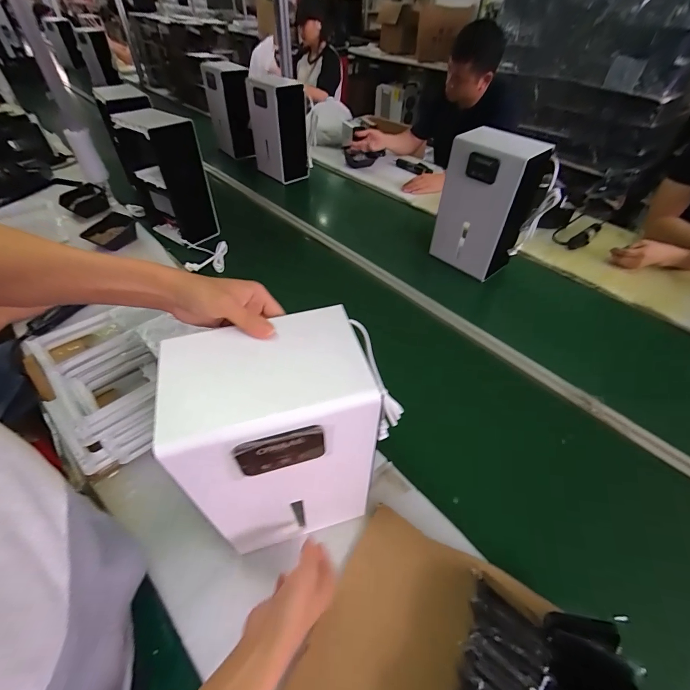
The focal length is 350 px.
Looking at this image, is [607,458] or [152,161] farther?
[152,161]

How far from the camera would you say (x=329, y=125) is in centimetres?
174.0

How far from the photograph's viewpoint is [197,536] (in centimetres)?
56.3

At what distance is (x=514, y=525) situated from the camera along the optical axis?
62.8 cm

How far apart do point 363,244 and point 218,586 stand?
4.527 ft

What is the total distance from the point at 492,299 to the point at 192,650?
3.410 ft

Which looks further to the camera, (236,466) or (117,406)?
(117,406)

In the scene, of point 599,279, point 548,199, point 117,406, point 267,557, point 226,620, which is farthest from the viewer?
point 599,279

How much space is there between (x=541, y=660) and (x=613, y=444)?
1.275ft

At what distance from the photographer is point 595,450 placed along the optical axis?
2.108ft

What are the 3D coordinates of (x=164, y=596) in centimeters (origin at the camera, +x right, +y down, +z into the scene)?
(-25.6, 35.6, 49.9)

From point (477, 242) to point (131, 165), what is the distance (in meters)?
1.106

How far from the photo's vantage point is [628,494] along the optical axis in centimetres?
59.4

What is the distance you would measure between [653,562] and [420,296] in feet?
2.333

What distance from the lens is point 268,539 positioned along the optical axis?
52.2 cm

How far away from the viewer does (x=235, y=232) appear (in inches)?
52.33

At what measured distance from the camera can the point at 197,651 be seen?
465mm

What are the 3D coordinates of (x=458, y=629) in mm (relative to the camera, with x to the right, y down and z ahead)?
(153, 386, 477)

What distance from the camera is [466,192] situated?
98.9 centimetres

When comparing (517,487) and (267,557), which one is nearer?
(267,557)

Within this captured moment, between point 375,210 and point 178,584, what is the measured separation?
4.753 ft

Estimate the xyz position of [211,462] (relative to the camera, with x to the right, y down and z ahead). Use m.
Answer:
(-0.120, 0.106, 0.318)

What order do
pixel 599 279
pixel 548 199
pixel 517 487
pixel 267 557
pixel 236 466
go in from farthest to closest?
pixel 599 279 > pixel 548 199 > pixel 517 487 > pixel 267 557 > pixel 236 466
